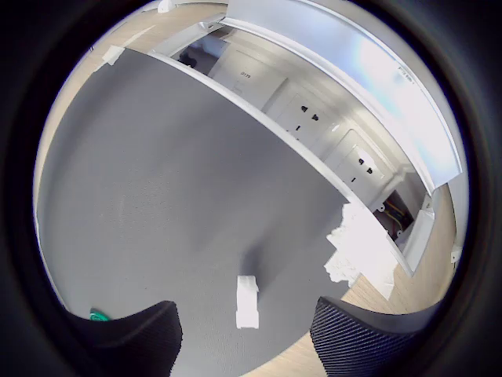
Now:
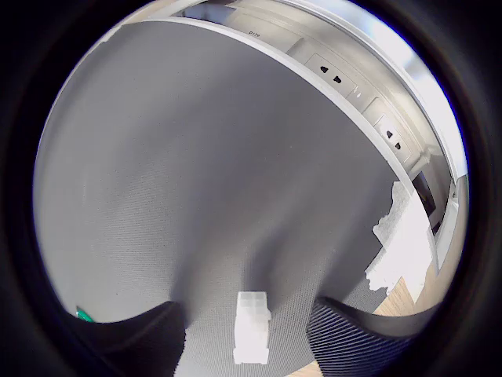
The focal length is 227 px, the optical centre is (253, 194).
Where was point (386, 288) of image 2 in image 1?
[347, 281]
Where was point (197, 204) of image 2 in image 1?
[211, 223]
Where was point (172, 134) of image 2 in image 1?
[194, 178]
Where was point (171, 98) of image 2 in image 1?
[190, 152]
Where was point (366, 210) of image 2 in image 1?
[321, 225]
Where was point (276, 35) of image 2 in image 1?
[264, 77]
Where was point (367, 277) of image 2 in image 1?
[327, 271]
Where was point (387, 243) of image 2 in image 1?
[340, 247]
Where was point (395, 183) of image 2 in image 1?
[345, 205]
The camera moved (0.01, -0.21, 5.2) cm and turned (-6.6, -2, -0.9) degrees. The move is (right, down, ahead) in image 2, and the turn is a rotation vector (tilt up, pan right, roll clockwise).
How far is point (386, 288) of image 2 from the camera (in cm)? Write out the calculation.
Match in image 1: (347, 281)
Lens distortion: too large to triangulate
Estimated depth ≈ 7.8 cm
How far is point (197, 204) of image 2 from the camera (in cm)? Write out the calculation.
Match in image 1: (211, 223)
Lens distortion: small
Without the rotation = (211, 223) rotated by (6.6, 2, 0.9) degrees = (219, 196)
Shift in x = 219 − 197 = 22 px
Pixels from centre = 219 − 253 = -34 px
Depth = (focal length × move right − pixels from centre × move ahead) / shift = (227 × 0.01 − (-34) × 5.2) / 22 = (2.27 − (-176.8)) / 22 = 179.07 / 22 = 8.1 cm
